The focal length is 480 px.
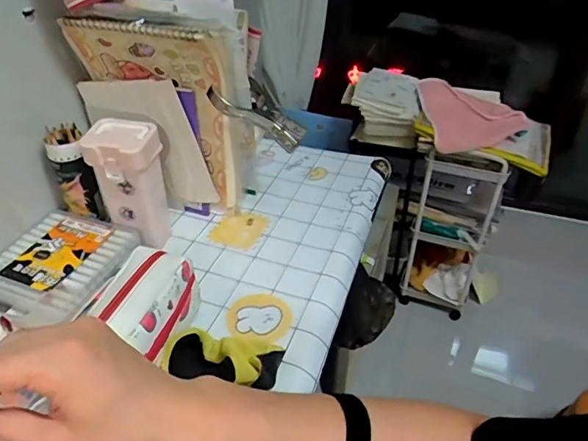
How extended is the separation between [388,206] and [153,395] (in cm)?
105.0

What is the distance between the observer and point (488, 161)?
50.04 inches

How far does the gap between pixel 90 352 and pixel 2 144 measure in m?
0.431

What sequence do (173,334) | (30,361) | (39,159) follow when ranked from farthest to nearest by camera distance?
(39,159) → (173,334) → (30,361)

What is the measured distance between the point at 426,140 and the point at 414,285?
521 mm

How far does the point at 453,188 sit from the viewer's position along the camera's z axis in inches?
58.85

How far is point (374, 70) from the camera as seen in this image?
1.392 metres

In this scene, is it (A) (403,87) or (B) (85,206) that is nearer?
(B) (85,206)

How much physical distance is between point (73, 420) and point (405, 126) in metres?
1.193

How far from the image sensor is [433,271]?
160.3 centimetres

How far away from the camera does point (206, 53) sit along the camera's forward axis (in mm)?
572

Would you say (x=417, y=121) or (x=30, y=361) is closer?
(x=30, y=361)

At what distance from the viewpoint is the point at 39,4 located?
574 millimetres

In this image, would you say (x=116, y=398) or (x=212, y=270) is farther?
(x=212, y=270)

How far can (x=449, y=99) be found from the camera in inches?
52.53

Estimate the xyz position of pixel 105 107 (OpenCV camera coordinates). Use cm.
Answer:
(-26.6, -15.9, 67.8)

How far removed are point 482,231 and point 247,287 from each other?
3.370ft

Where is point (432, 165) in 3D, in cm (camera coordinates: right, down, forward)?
(38.5, -15.4, 133.5)

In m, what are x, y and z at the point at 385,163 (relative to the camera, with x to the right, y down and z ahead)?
(0.168, -0.105, 0.883)

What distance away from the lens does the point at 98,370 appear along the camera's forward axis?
0.280 meters

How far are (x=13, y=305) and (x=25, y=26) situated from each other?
1.090 ft

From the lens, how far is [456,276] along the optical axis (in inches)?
61.87

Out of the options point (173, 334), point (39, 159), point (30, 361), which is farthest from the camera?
point (39, 159)
